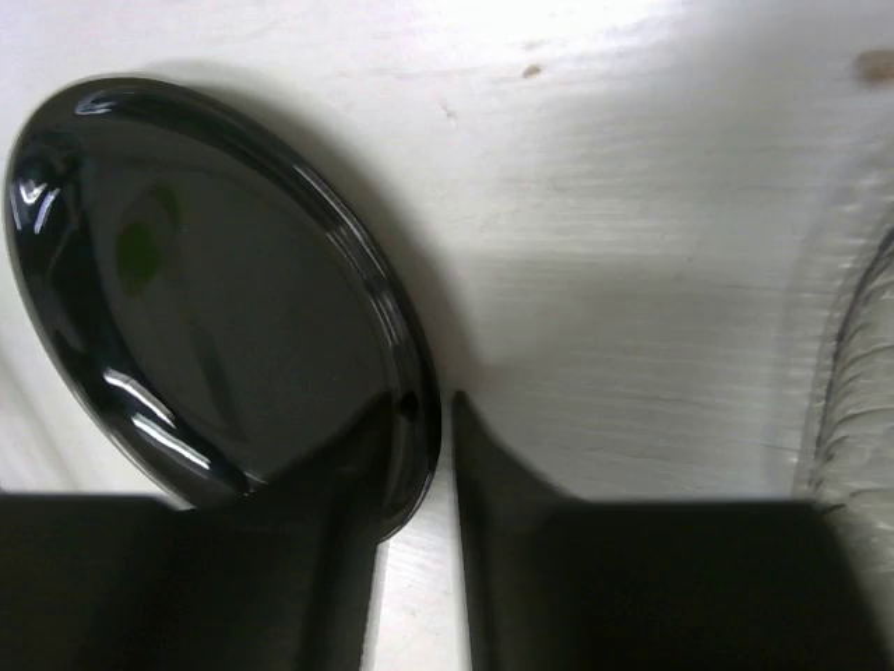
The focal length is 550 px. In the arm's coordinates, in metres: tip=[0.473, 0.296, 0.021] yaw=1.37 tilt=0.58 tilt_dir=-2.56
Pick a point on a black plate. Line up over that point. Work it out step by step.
Black plate: at (218, 308)
Going straight down, the gripper lands at: (424, 404)
Gap right in the picture: about -0.066 m
Gap up in the picture: about 0.018 m
Picture right, in the arm's axes = (cos(yaw), sin(yaw)) = (cos(1.37), sin(1.37)) = (0.199, 0.980)
Picture up, in the arm's axes = (-sin(yaw), cos(yaw)) = (-0.980, 0.199)
Move = gap right * picture right + gap up * picture up = -0.066 * (0.199, 0.980) + 0.018 * (-0.980, 0.199) = (-0.031, -0.061) m
Goal = tip + move = (0.473, 0.296) + (-0.031, -0.061) = (0.442, 0.235) m
Length of the move = sqrt((-0.031)^2 + (-0.061)^2) = 0.068 m
Lined up already (within 0.02 m)? 0.068 >= 0.02, so no
